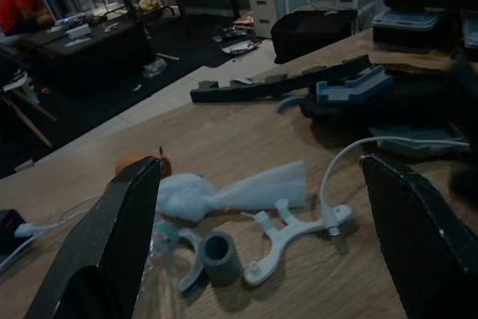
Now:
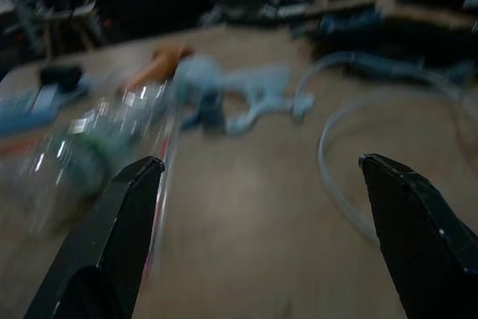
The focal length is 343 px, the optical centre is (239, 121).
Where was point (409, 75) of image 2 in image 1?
[451, 150]
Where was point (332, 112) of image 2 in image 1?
hidden
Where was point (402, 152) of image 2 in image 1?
out of view
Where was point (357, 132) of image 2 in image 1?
hidden
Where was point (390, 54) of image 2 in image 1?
[416, 124]
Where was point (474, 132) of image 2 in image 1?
out of view
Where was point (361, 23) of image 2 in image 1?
[367, 89]
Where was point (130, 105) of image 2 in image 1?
hidden
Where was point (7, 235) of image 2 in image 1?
out of view
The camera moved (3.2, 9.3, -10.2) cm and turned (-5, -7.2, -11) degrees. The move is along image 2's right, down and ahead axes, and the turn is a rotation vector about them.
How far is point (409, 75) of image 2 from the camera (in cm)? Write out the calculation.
Match in image 1: (451, 150)
Lens distortion: small
Corrected for the turn = (451, 150) rotated by (5, 7.2, 11) degrees = (506, 169)
Disparity in x = 506 - 409 = 97 px
Pixels from centre = 506 - 239 = 267 px
Depth = (focal length × move right - pixels from centre × move ahead) / disparity = (343 × 3.2 - 267 × (-10.2)) / 97 = (1097.6 - (-2723.4)) / 97 = 3821 / 97 = 39.4 cm
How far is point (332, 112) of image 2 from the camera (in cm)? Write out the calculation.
Match in image 1: hidden, so can't triangulate
Estimated depth ≈ 36.8 cm
